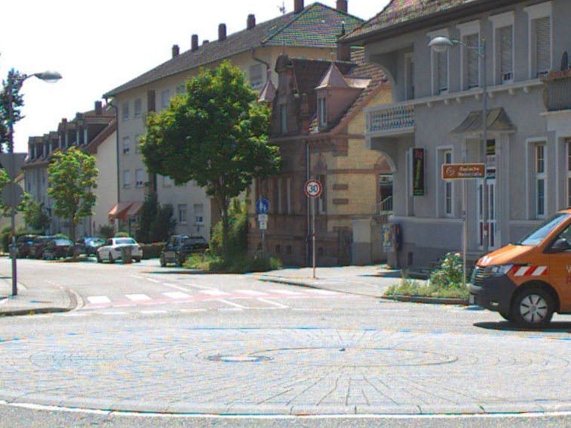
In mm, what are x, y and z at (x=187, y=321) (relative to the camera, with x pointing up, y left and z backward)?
(-1753, 1664, -21133)

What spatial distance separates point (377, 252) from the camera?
166 ft

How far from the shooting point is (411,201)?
46.1m

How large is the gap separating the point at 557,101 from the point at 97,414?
26170mm

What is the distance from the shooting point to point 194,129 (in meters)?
55.3

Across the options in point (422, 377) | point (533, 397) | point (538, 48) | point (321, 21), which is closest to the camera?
point (533, 397)

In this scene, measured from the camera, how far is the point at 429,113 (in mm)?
41956

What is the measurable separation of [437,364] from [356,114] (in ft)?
132

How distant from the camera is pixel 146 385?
35.9 feet

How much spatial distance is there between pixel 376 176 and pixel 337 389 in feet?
142

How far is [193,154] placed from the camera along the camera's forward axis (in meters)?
55.2

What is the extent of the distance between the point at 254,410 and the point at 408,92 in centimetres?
3756

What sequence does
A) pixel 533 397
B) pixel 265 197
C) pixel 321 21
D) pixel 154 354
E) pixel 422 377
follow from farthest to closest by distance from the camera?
pixel 321 21, pixel 265 197, pixel 154 354, pixel 422 377, pixel 533 397

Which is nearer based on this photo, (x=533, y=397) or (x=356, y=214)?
(x=533, y=397)

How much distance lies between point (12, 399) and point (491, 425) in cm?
399

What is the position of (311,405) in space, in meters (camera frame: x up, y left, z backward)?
(-1.41, -0.21, -9.42)

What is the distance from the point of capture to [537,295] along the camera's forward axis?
1972 cm

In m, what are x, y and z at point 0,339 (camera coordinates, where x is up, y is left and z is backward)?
(-1.63, 3.85, -16.83)

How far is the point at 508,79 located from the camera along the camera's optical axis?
37747 millimetres

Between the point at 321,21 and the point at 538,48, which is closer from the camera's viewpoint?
the point at 538,48

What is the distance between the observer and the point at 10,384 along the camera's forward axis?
11106 millimetres

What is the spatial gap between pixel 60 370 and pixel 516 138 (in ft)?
87.2

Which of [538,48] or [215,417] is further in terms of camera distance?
[538,48]
